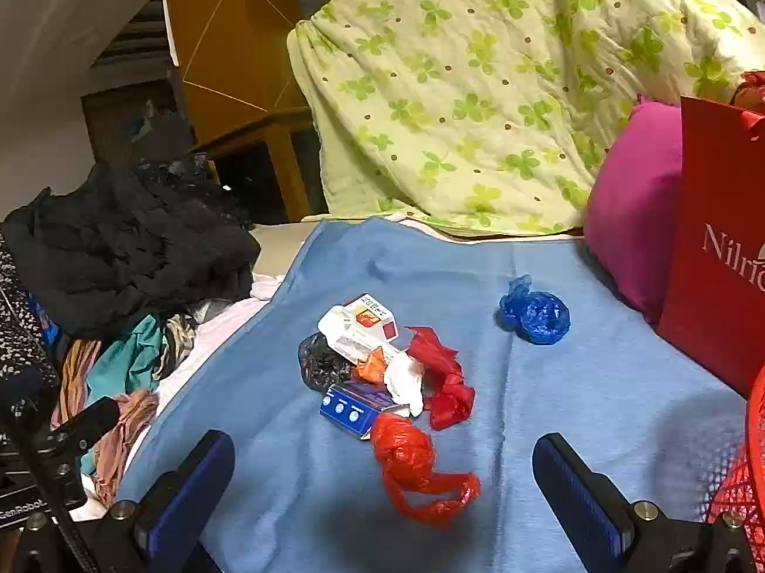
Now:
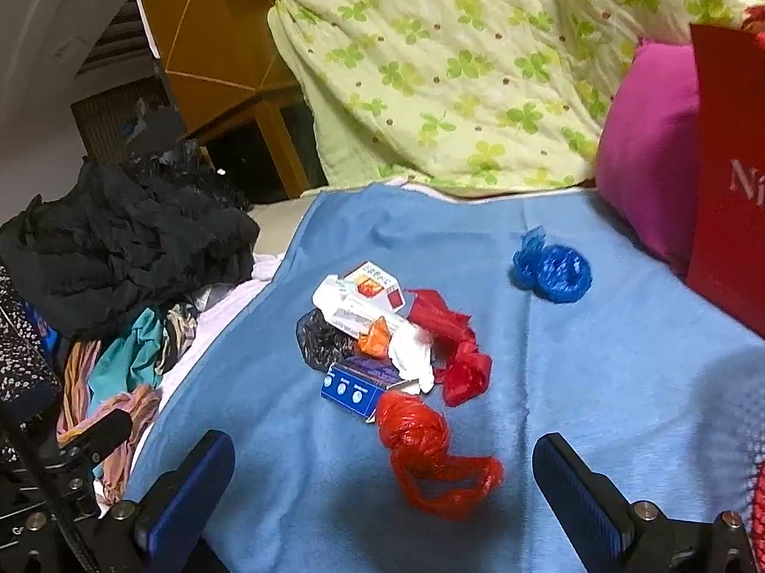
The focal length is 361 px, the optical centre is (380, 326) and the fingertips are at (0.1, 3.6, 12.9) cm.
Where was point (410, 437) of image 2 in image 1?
[402, 453]
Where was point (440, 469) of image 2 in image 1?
[425, 483]
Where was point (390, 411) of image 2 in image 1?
[384, 430]
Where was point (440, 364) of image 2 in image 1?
[428, 392]
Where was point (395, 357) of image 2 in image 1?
[390, 383]
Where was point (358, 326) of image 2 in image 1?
[357, 353]
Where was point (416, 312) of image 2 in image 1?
[413, 346]
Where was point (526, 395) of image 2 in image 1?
[503, 424]
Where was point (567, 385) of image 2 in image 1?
[540, 417]
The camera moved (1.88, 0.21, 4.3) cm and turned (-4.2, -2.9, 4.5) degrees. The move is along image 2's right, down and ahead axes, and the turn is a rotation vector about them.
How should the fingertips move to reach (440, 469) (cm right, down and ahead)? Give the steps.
Same point in image 1: (425, 483)
Lens distortion: too large to triangulate
Depth by eye ≈ 27.3 cm
Right of the camera ≈ 4.8 cm
Down from the camera ≈ 11.6 cm
Offset = (right, down, depth) − fingertips = (4.8, 11.6, 27.3) − (0.1, 3.6, 12.9) = (4.7, 8.0, 14.4) cm
Between the fingers? no
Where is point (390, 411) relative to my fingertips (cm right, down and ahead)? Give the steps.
Same point in image 1: (384, 430)
Lens distortion: small
Without the rotation = (384, 430) rotated by (4.2, 2.9, -4.5) degrees = (409, 401)
Disparity in x = 409 − 390 = 19 px
Pixels from centre = 409 − 380 = 29 px
Depth = (focal length × move right − pixels from centre × move ahead) / disparity = (361 × 1.88 − 29 × 4.3) / 19 = (678.68 − 124.7) / 19 = 553.98 / 19 = 29.2 cm
Right of the camera = (x − centre x) × depth / focal length = (390 − 380) × 29.2 / 361 = 0.8 cm
Down from the camera = (y − centre y) × depth / focal length = (411 − 326) × 29.2 / 361 = 6.9 cm
Offset = (right, down, depth) − fingertips = (0.8, 6.9, 29.2) − (0.1, 3.6, 12.9) = (0.7, 3.3, 16.3) cm
Between the fingers? no
